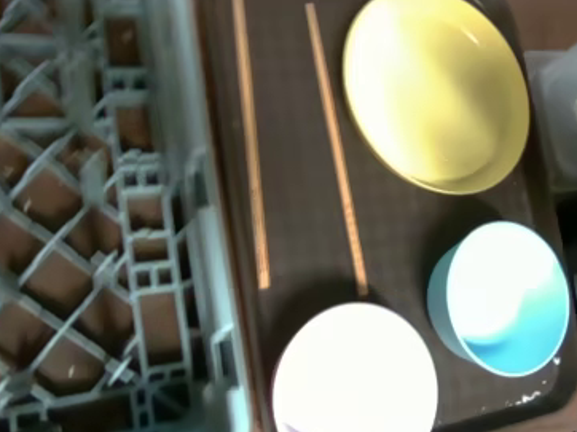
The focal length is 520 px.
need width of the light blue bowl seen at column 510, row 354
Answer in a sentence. The true width of the light blue bowl seen at column 510, row 354 is 121 mm.
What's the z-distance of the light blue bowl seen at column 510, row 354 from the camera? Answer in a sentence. The camera is separated from the light blue bowl seen at column 510, row 354 by 422 mm.
